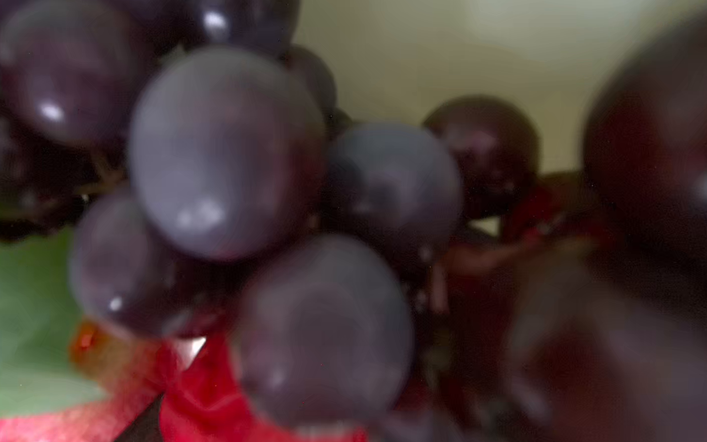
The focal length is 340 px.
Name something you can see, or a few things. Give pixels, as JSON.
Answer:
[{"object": "grapes", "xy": [225, 152]}]

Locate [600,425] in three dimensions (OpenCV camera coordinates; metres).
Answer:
(0.020, 0.016, 0.031)

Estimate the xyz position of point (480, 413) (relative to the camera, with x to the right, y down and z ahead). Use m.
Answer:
(0.013, 0.019, 0.038)

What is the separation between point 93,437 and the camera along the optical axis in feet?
0.249

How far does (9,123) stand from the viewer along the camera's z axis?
0.042 meters

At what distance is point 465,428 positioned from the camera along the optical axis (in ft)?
0.134

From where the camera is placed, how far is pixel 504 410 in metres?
0.035

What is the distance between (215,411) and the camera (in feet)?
0.228

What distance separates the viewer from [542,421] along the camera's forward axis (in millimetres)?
33

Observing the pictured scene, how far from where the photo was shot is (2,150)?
41 mm

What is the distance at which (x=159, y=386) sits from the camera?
3.32 inches
